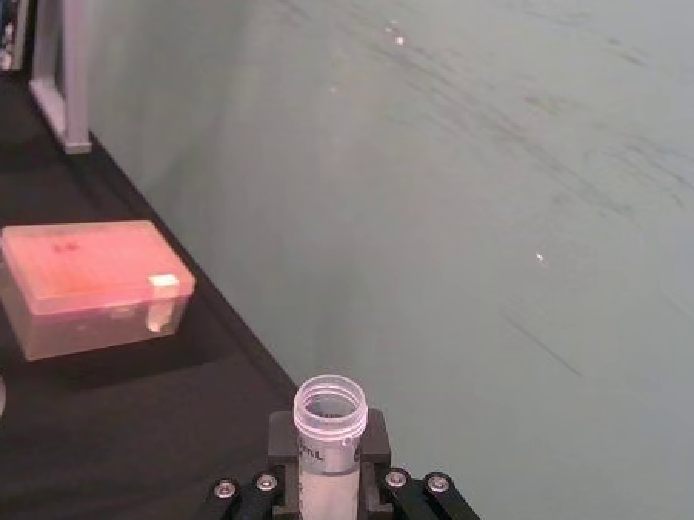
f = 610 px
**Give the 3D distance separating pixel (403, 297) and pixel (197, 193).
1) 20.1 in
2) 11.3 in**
1

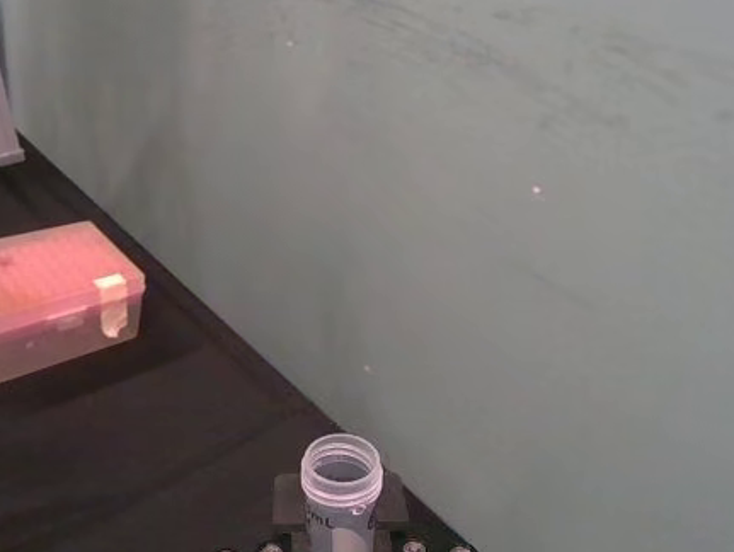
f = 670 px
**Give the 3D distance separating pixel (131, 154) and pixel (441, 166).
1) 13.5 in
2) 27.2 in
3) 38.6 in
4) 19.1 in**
2

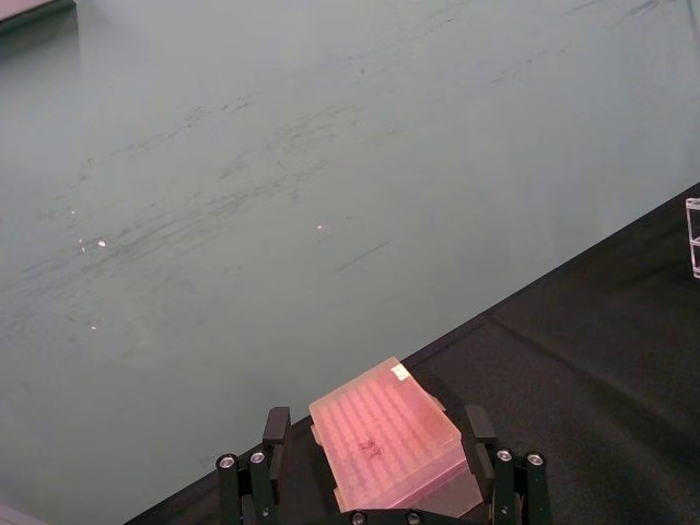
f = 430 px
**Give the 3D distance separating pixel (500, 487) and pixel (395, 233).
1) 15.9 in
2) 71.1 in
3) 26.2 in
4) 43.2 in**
3

